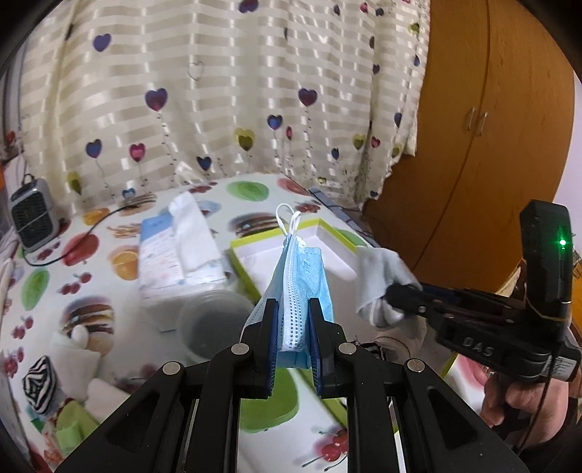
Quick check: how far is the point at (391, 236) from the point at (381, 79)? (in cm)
Around 73 cm.
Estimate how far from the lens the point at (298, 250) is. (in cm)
Around 15 cm.
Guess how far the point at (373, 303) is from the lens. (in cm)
Around 17 cm.
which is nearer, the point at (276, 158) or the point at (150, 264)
The point at (150, 264).
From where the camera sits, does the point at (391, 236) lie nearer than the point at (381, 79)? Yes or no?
No.
